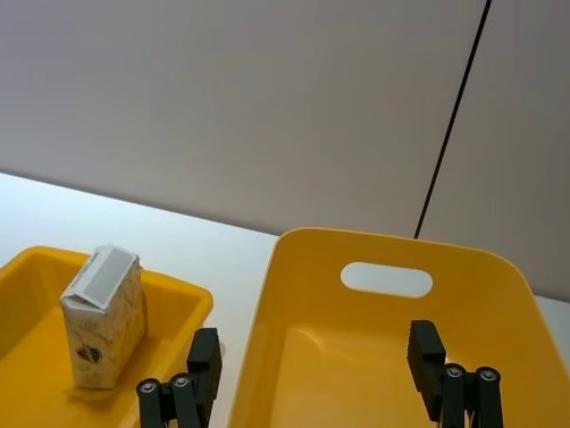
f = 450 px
Depth of the cream carton from the viewer? In centimetres, please.
Answer: About 30.7 cm.
How long is the cream carton at its longest point? In centimetres, please.
Answer: About 11.5 cm.
